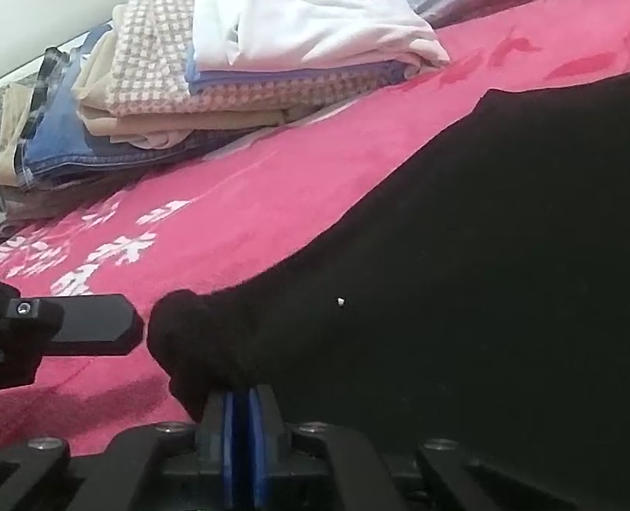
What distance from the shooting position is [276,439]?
9.9cm

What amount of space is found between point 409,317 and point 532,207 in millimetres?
70

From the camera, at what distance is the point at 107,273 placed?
0.350 meters

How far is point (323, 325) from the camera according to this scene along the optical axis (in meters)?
0.188

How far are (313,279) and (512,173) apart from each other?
9.6 centimetres

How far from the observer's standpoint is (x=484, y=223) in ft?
0.687

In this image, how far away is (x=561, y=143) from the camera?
0.237 m

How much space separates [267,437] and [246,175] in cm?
33.9

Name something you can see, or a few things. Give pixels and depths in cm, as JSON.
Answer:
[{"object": "black garment", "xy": [573, 270], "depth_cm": 16.5}, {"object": "pink blanket", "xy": [224, 223], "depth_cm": 34.2}]

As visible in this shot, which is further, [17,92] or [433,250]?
[17,92]

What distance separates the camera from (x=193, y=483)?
0.088 m

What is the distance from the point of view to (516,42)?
44.6cm

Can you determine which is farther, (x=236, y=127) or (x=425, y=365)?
(x=236, y=127)

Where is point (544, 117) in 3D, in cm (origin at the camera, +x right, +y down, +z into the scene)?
(11.4, -6.7, 26.4)

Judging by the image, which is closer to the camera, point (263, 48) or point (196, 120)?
point (263, 48)

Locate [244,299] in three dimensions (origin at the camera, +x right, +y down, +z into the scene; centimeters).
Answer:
(-2.7, 1.7, 22.5)

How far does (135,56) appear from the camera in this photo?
0.535 meters

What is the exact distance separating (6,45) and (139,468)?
3.737 ft
